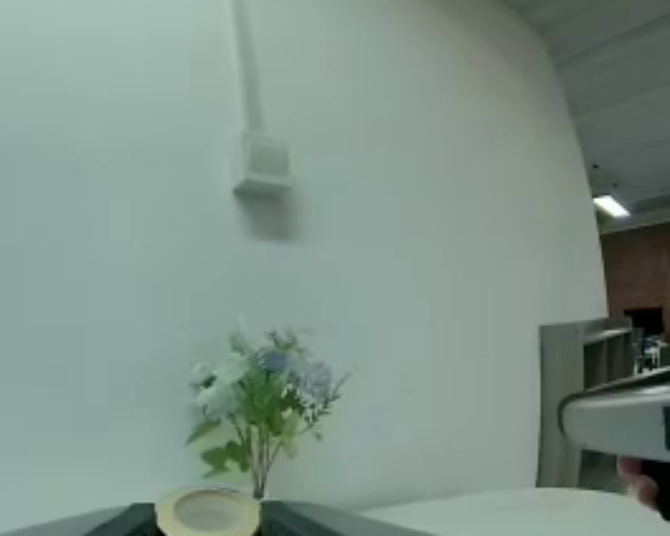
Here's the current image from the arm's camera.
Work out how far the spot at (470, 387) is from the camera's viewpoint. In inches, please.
Approx. 35.3in
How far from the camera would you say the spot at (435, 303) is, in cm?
Approx. 84.7cm
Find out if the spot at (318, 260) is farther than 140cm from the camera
No
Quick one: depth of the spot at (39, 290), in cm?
Approx. 36.1cm
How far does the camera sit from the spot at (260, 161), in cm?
Approx. 55.9cm
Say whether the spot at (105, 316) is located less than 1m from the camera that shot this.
Yes
